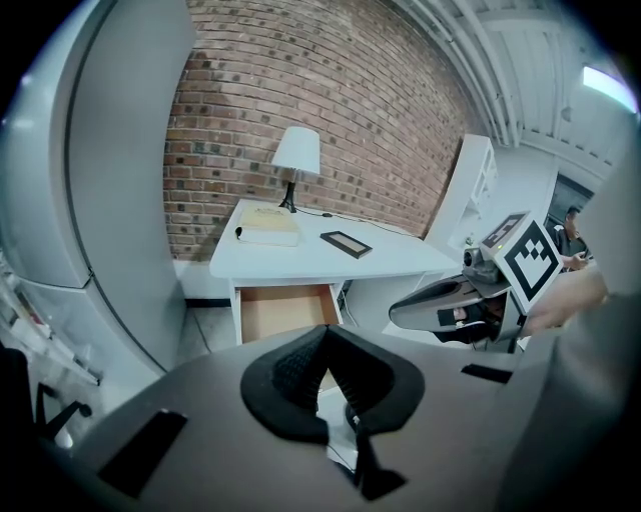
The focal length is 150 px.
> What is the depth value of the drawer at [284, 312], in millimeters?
482 mm
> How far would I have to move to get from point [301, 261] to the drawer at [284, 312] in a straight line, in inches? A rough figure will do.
9 in
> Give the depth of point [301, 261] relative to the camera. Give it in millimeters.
346 mm
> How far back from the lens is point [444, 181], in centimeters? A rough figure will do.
123 cm
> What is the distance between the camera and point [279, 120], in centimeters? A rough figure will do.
56 cm
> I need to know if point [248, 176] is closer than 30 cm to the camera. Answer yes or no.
no
